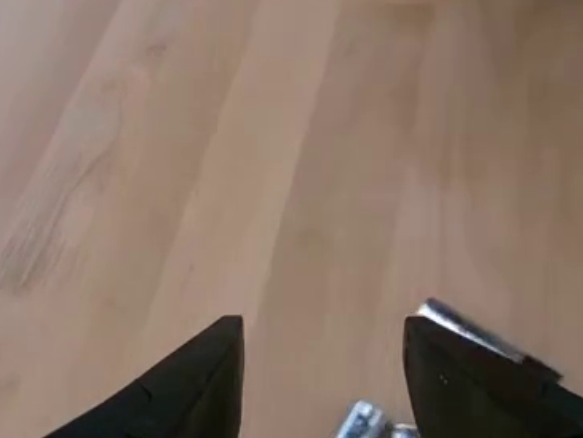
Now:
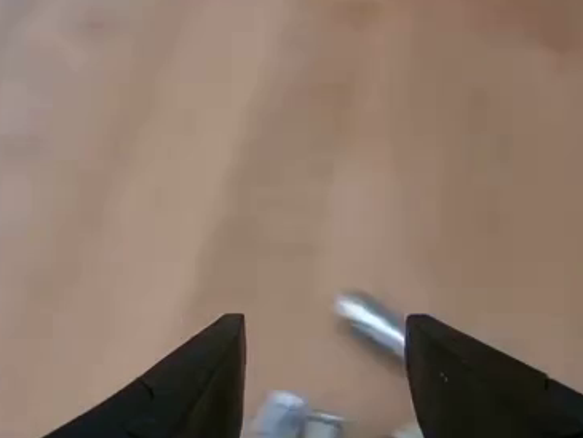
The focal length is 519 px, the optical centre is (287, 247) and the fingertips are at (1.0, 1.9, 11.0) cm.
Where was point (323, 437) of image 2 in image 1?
out of view
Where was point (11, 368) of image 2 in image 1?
[95, 379]
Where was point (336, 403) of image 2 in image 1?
[410, 412]
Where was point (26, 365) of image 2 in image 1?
[108, 376]
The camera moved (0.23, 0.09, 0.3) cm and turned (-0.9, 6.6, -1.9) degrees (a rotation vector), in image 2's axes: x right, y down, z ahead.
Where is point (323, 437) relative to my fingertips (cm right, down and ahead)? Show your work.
Match in image 1: out of view, so can't triangulate
Estimated depth ≈ 17.5 cm
Right of the camera = (x − centre x) × depth ÷ focal length = (323 − 287) × 17.5 ÷ 519 = 1.2 cm
Down from the camera = (y − centre y) × depth ÷ focal length = (437 − 247) × 17.5 ÷ 519 = 6.4 cm
From the fingertips = (right, down, depth) − fingertips = (1.2, 6.4, 17.5) − (1.0, 1.9, 11.0) = (0.2, 4.5, 6.5) cm
Between the fingers? no
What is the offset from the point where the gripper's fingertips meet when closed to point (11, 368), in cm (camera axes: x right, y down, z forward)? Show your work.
Match in image 1: (95, 379)
Lens distortion: small
Without the rotation = (95, 379) rotated by (0.9, -6.6, 1.9) degrees = (20, 369)
Disparity in x = 20 − 11 = 9 px, too small to triangulate
Estimated depth ≈ 19.9 cm
Right of the camera = (x − centre x) × depth ÷ focal length = (11 − 287) × 19.9 ÷ 519 = -10.6 cm
Down from the camera = (y − centre y) × depth ÷ focal length = (368 − 247) × 19.9 ÷ 519 = 4.6 cm
From the fingertips = (right, down, depth) − fingertips = (-10.6, 4.6, 19.9) − (1.0, 1.9, 11.0) = (-11.6, 2.7, 8.9) cm
Between the fingers? no
